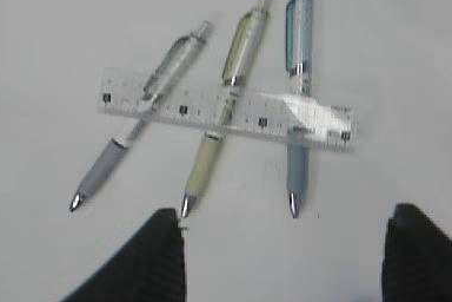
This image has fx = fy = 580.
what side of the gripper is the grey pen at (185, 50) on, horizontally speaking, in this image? left
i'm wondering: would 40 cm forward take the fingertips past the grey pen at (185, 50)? yes
